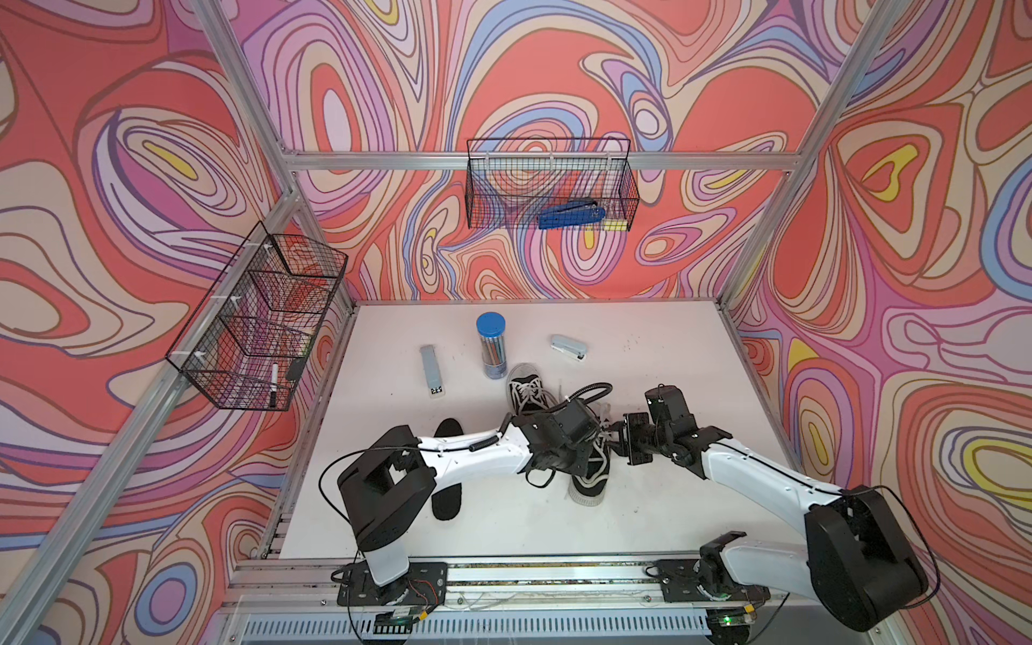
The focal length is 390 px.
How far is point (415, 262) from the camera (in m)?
1.158
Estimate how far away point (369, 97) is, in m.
0.829
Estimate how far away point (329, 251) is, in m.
0.857
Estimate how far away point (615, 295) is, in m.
1.258
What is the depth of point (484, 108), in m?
0.853
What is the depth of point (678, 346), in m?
1.119
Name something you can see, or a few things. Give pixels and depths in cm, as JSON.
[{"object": "grey blue stapler", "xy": [574, 349], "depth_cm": 106.4}, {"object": "blue object in basket", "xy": [589, 212], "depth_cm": 88.2}, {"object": "grey remote control", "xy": [434, 376], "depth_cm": 97.6}]
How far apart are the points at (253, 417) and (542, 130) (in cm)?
88.8
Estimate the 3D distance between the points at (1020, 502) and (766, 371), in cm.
55.8
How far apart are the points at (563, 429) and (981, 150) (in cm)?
73.5
